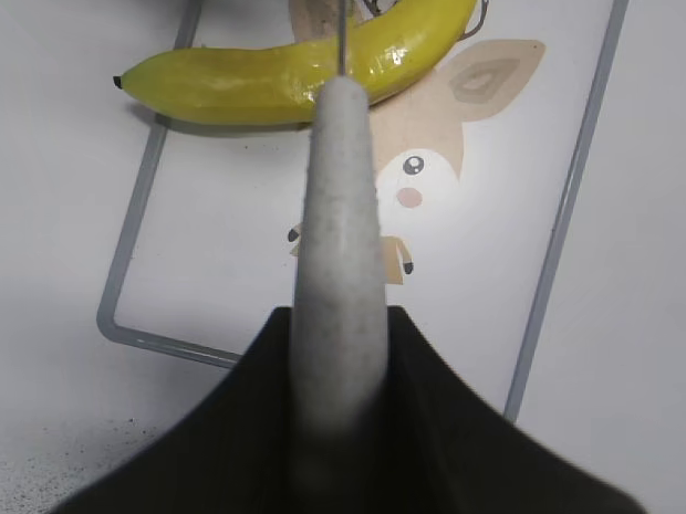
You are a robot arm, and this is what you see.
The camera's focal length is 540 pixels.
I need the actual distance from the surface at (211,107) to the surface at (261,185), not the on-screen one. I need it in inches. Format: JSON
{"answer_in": 1.8}
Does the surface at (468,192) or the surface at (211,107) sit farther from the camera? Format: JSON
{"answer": "surface at (468,192)"}
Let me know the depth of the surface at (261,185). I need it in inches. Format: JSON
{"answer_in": 10.6}
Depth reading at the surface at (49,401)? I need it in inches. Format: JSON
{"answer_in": 10.7}
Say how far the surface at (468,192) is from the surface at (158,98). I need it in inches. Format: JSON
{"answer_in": 6.1}
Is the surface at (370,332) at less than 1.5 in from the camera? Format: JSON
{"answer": false}
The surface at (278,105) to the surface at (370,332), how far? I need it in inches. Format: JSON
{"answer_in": 6.8}
